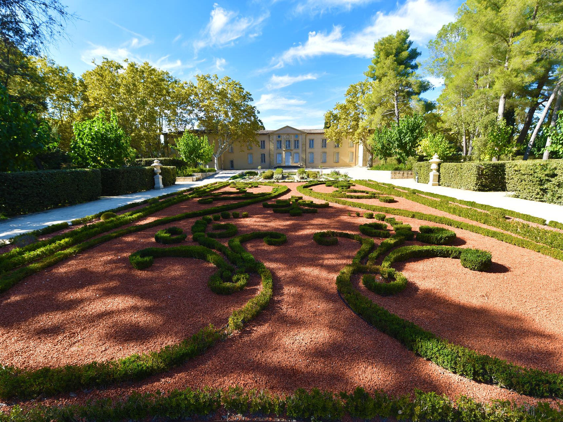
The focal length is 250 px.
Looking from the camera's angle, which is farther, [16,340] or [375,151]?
[375,151]

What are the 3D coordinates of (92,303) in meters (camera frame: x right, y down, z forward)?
(-1.97, 0.96, 2.55)

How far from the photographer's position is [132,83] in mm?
24322

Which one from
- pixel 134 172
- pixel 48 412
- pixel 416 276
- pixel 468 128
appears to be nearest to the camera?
pixel 48 412

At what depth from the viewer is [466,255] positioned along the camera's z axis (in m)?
3.38

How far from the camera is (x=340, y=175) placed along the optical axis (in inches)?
751

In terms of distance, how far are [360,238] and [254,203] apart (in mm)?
4548

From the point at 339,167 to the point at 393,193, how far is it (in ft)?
98.1

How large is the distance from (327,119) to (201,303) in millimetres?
34394

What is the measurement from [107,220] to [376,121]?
26369 millimetres

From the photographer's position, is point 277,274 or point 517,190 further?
point 517,190

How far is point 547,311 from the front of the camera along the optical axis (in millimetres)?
2438

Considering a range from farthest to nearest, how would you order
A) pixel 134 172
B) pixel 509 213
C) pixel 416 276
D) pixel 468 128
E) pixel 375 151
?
1. pixel 375 151
2. pixel 468 128
3. pixel 134 172
4. pixel 509 213
5. pixel 416 276

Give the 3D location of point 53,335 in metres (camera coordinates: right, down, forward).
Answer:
(-1.94, 1.06, 2.08)

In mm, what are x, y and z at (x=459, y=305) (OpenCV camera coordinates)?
(1776, 946, 2520)

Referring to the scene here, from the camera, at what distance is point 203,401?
1.44m

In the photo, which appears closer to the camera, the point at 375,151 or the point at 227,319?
the point at 227,319

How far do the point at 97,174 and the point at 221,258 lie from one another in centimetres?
937

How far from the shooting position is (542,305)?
254 centimetres

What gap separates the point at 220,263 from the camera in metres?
3.25

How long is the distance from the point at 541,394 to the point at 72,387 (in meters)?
2.95

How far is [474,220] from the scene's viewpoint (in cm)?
565

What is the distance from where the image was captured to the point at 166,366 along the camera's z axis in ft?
5.59
